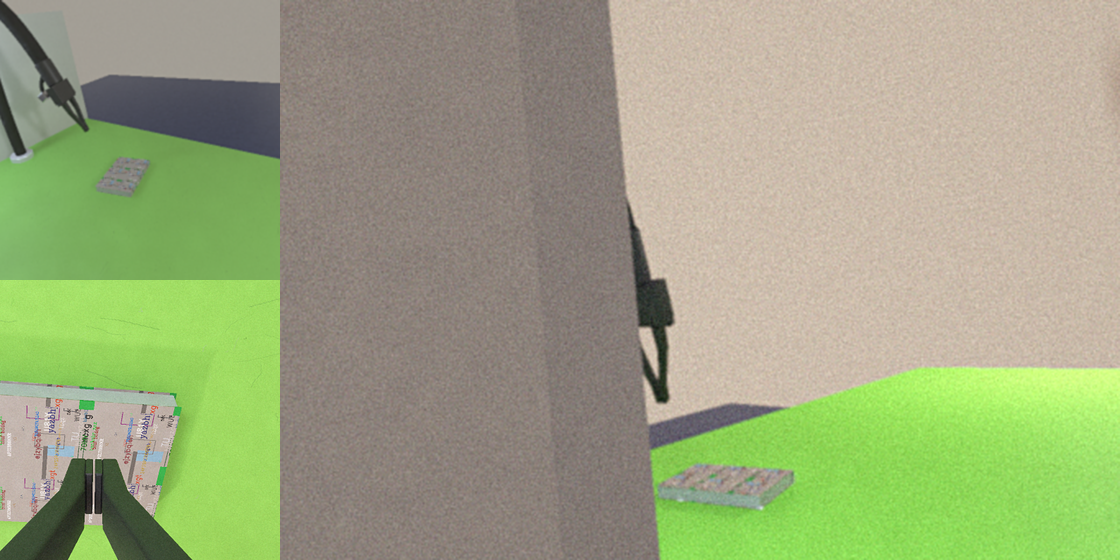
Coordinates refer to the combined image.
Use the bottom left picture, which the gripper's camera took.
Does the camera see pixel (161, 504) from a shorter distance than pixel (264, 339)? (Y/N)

N.

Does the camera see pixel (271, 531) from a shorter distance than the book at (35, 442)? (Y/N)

N.

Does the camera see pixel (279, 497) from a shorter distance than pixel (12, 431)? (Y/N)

N.

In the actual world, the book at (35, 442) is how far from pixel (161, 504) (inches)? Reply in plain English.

approx 5.2 in

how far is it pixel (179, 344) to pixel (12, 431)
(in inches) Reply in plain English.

About 5.0 in, straight-line.

